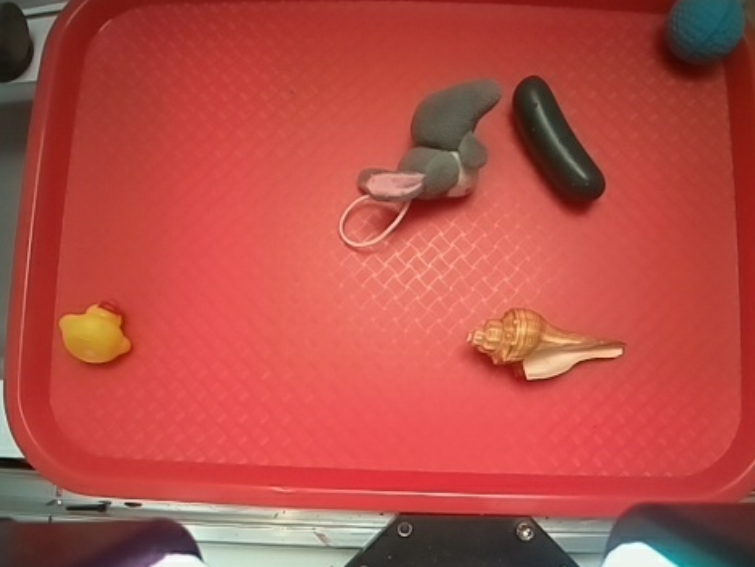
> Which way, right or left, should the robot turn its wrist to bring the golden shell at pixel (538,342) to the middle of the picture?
right
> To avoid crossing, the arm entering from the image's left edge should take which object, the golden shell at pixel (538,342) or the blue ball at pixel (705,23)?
the golden shell
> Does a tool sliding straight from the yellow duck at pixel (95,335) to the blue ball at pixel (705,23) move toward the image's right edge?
yes
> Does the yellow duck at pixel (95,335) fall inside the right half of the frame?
no
